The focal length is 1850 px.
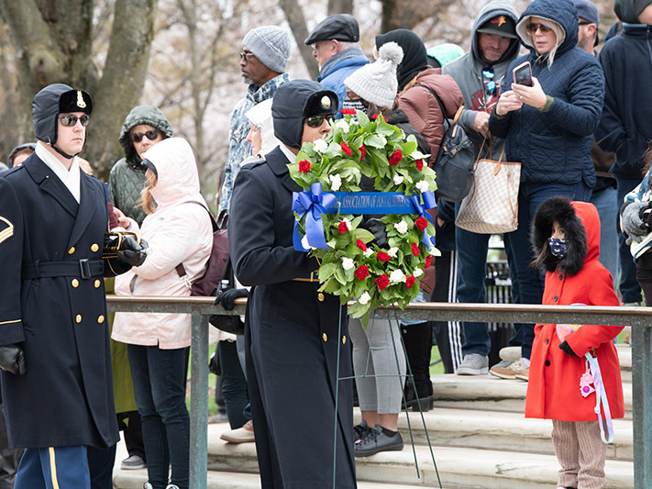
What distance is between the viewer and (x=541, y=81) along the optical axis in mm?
11352

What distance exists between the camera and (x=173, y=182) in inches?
404

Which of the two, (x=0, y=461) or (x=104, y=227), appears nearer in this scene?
(x=104, y=227)

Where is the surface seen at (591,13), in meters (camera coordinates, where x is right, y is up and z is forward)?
(1.90, 1.66, 13.33)

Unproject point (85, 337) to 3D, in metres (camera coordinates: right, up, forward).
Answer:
(-1.06, -0.41, 8.18)

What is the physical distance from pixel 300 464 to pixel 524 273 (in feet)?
16.0

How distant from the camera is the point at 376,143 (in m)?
6.84

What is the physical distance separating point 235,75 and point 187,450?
137 ft

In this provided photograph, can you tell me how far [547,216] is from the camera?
32.6 ft

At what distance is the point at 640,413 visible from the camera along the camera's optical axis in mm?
7313

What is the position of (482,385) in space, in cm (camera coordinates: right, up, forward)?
(102, -92, 1202)

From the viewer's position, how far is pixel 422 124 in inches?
433

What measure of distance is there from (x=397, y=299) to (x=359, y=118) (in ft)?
2.31

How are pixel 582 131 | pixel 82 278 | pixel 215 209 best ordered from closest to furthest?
pixel 82 278 < pixel 582 131 < pixel 215 209

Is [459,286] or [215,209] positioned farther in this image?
[215,209]

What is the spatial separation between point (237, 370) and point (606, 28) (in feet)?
81.3

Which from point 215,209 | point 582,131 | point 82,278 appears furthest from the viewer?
point 215,209

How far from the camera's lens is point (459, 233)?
12500 mm

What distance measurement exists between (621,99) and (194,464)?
522cm

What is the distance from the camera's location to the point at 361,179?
7023 mm

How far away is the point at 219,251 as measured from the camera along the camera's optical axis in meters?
10.6

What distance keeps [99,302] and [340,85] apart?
3.49 metres

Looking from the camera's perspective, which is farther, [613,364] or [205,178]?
[205,178]
